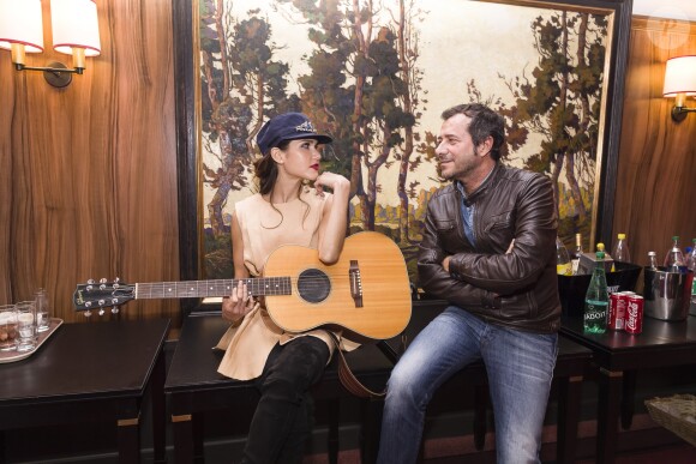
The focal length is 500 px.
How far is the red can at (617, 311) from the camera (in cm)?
222.7
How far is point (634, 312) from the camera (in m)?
2.17
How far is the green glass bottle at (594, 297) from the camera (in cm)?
220.7
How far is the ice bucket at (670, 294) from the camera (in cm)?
236.3
